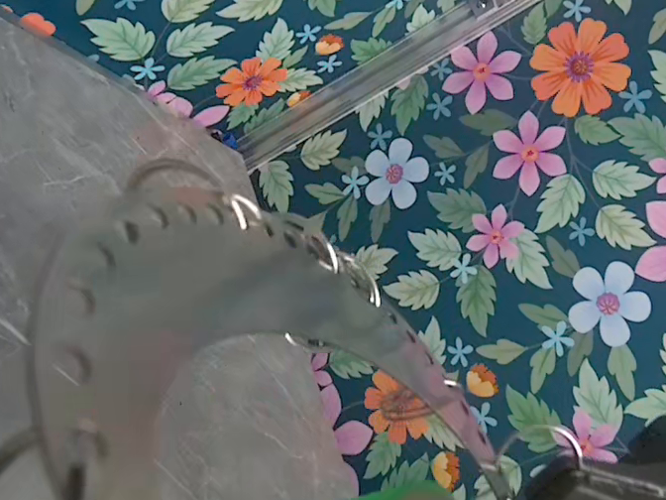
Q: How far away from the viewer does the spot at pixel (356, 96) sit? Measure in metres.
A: 0.880 m or so.
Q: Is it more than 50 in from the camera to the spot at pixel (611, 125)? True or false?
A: false
